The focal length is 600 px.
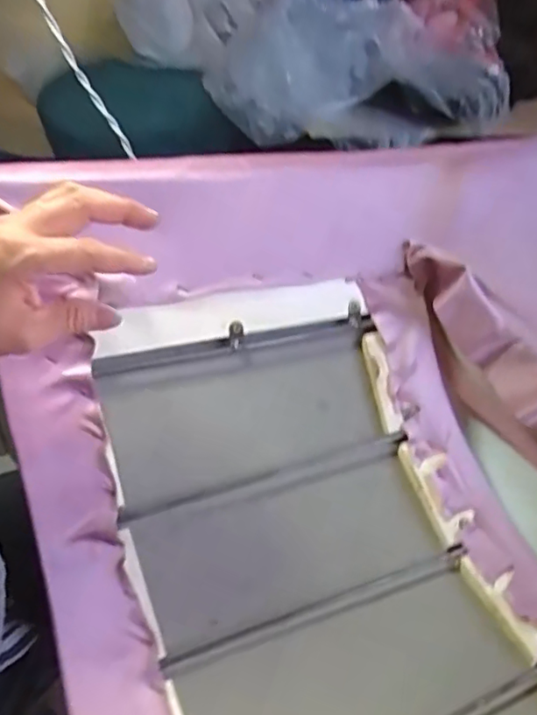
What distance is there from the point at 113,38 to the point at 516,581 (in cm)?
104.2

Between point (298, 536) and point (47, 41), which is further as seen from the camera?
point (47, 41)

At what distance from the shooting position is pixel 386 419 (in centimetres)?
56.0

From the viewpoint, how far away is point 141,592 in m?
0.437

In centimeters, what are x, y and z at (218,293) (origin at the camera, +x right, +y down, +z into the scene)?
(-4.0, -5.2, 49.6)

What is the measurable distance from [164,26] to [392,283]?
0.735m

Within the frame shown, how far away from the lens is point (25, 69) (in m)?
1.062

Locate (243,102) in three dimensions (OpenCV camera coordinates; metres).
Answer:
(-0.041, -0.442, 1.072)

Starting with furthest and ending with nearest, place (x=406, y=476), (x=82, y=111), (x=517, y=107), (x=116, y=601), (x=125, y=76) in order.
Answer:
(x=517, y=107), (x=125, y=76), (x=82, y=111), (x=406, y=476), (x=116, y=601)

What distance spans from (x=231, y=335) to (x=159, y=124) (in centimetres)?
74.6

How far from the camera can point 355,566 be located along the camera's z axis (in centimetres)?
47.7

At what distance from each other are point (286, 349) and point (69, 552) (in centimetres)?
24.5

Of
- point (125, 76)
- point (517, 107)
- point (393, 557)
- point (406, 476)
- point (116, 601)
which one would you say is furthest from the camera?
point (517, 107)

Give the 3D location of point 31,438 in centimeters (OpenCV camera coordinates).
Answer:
(-17.3, 5.9, 44.3)

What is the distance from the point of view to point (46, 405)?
449 millimetres

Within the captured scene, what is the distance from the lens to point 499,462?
2.102 ft

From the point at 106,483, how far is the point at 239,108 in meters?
0.820

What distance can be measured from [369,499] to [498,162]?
12.72 inches

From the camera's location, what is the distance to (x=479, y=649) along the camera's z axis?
17.22 inches

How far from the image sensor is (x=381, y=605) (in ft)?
1.546

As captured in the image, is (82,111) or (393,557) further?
(82,111)

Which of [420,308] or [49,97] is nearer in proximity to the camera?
[420,308]

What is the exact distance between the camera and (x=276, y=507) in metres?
0.499
